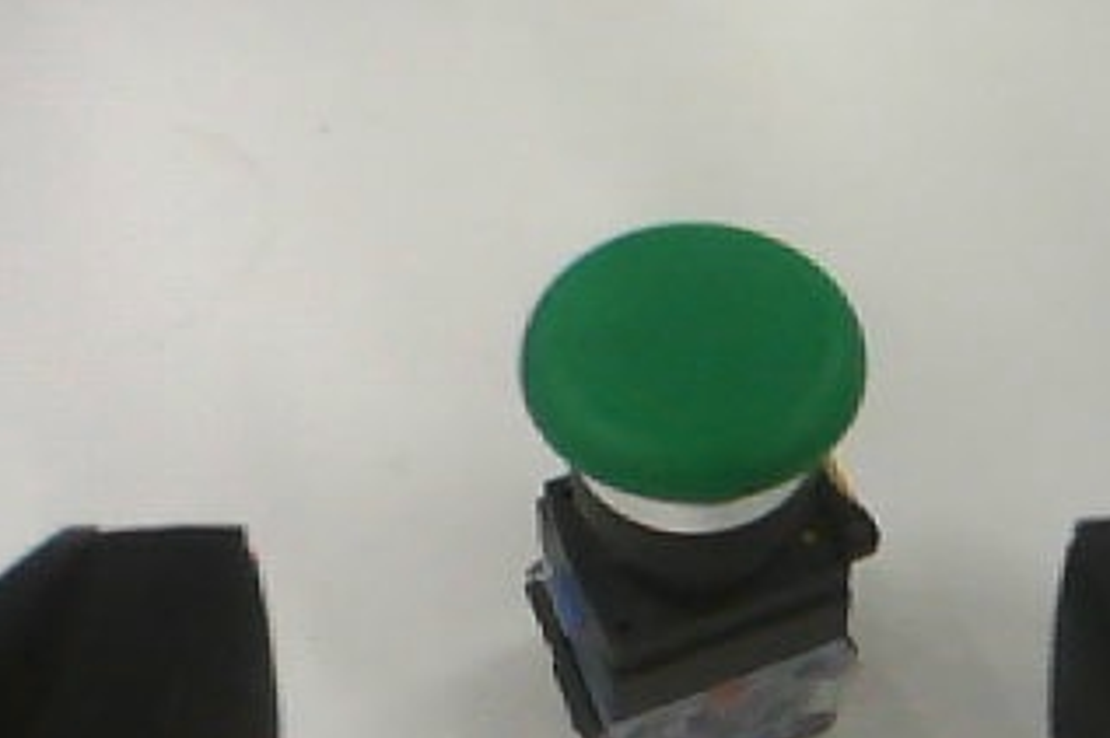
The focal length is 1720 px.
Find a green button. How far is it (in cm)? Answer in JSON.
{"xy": [691, 369], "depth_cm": 18.6}
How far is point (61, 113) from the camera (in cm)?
32.8
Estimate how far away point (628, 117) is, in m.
0.325
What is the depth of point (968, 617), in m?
0.247
